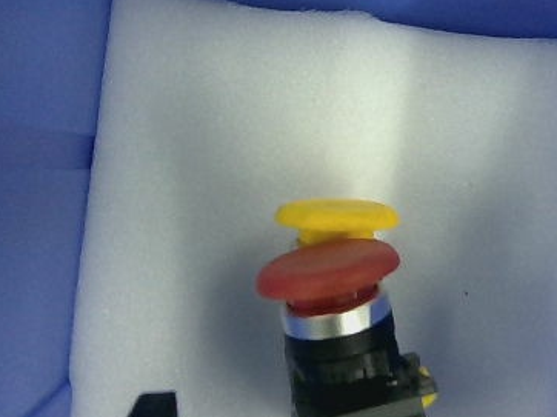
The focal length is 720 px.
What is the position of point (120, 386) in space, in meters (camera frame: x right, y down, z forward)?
(-0.053, 0.060, 0.252)

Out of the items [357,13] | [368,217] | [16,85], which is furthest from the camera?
[357,13]

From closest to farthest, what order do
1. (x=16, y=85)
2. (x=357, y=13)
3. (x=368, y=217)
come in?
(x=16, y=85), (x=368, y=217), (x=357, y=13)

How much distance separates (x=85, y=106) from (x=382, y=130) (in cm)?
9.9

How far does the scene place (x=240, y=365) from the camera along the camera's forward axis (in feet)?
0.82

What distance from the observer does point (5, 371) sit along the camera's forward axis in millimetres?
201

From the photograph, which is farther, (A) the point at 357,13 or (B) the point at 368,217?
(A) the point at 357,13

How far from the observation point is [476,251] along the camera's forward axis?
24.8 centimetres

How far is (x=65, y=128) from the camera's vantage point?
0.723 ft

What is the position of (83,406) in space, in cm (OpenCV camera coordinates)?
(-6.5, 6.6, 25.3)

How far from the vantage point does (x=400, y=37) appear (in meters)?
0.24

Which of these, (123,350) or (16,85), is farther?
(123,350)

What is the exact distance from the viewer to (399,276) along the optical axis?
0.25 m

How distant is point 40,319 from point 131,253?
39 millimetres

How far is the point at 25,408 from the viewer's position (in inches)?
8.63

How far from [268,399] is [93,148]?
10.4 centimetres

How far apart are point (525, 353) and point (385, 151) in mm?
86

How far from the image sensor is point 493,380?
0.823ft

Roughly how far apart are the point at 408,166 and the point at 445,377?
0.244 feet

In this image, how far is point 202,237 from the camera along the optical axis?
24.9 cm

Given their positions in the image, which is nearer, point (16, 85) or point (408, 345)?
point (16, 85)

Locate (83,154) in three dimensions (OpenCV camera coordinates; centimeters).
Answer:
(-6.3, -1.8, 24.0)

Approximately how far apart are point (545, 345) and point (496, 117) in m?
0.08
